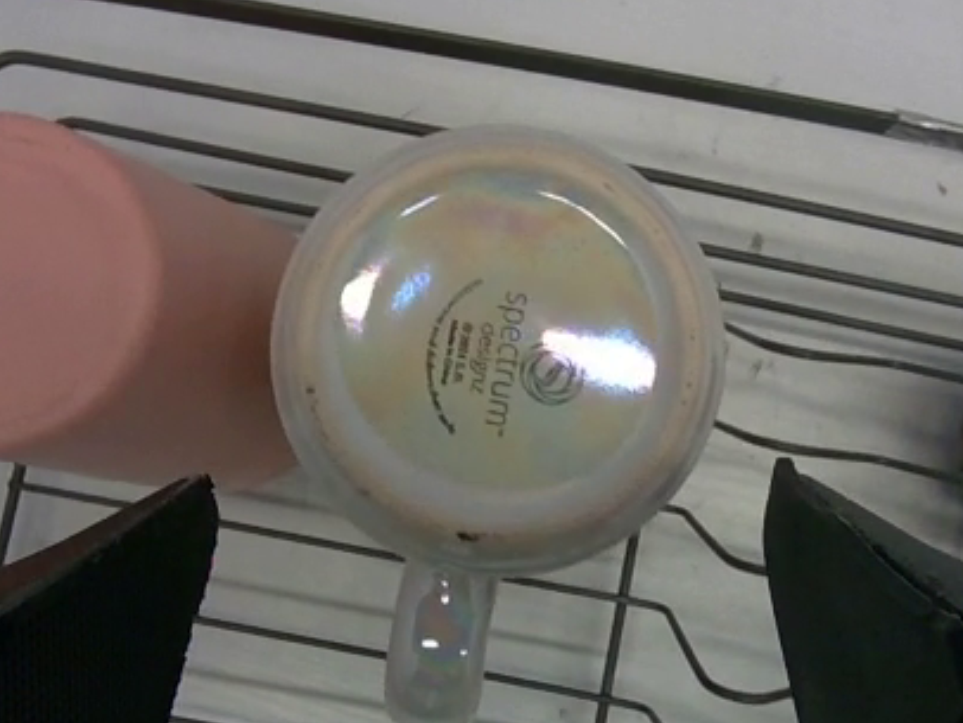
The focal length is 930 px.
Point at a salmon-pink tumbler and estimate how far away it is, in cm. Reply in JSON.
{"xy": [27, 304], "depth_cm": 15.9}
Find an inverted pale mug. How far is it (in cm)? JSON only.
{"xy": [501, 352], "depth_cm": 17.1}
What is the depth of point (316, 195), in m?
0.316
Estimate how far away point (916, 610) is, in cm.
9.6
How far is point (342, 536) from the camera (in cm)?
30.5
